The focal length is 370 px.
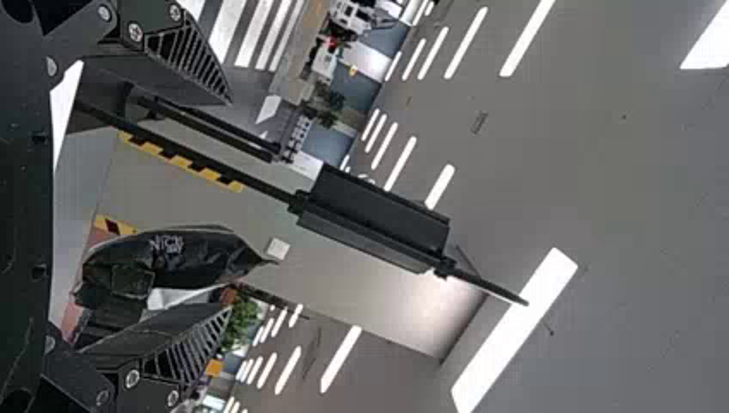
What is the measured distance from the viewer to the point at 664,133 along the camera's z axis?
6.244 ft

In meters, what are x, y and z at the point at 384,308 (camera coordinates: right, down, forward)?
(0.134, 0.739, 2.635)

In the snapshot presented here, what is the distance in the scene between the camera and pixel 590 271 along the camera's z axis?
1.956 m

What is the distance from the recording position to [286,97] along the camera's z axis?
633.1 cm

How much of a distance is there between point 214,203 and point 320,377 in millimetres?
3731

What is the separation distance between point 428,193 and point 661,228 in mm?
2929

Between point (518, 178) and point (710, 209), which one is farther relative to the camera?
point (518, 178)

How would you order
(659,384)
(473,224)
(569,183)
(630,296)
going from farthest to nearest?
(473,224) > (569,183) > (630,296) > (659,384)

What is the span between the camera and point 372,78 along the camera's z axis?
9.181 meters

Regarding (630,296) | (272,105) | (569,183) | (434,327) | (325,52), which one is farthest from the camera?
(325,52)

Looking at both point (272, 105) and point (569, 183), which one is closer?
point (569, 183)

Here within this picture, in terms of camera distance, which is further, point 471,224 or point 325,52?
point 325,52

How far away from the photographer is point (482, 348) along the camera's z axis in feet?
8.062

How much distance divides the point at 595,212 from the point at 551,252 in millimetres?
344

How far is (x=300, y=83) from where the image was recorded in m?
6.322

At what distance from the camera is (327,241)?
2461 millimetres

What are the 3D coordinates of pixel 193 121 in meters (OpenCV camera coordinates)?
(-1.029, -0.499, 2.219)

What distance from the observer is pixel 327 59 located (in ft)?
24.708

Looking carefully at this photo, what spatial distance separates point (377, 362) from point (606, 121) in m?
3.003

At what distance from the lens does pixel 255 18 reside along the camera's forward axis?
3.576 metres

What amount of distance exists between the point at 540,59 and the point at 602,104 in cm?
122.3

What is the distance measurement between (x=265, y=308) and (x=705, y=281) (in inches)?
270.23

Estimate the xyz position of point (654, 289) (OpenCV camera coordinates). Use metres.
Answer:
(1.269, 0.376, 1.618)
